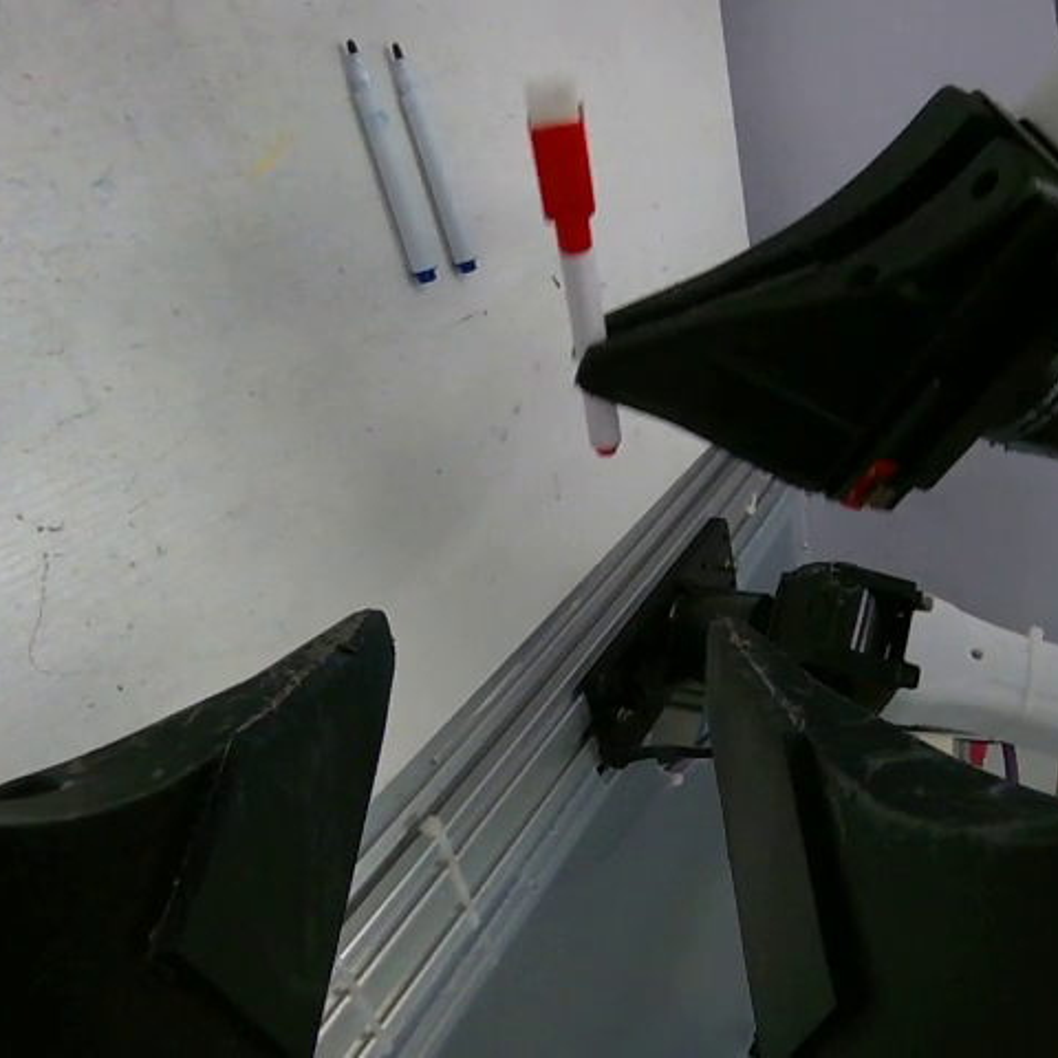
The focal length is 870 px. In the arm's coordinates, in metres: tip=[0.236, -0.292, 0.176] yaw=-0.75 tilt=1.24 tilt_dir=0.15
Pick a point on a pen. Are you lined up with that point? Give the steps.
Pen: pixel (413, 100)
Going straight down, the gripper lands at: (32, 584)
Offset right in the picture ≈ 0.138 m
Offset up in the picture ≈ 0.175 m
Picture right, in the arm's axes = (cos(yaw), sin(yaw)) = (cos(-0.75), sin(-0.75)) = (0.732, -0.682)
Picture up, in the arm's axes = (-sin(yaw), cos(yaw)) = (0.682, 0.732)
Move = offset right × picture right + offset up × picture up = 0.138 × (0.732, -0.682) + 0.175 × (0.682, 0.732) = (0.220, 0.034) m
Target = tip + move = (0.236, -0.292) + (0.220, 0.034) = (0.456, -0.258) m
Length of the move = √(0.220² + 0.034²) = 0.223 m
Lined up (within 0.02 m)? 0.223 ≥ 0.02, so no
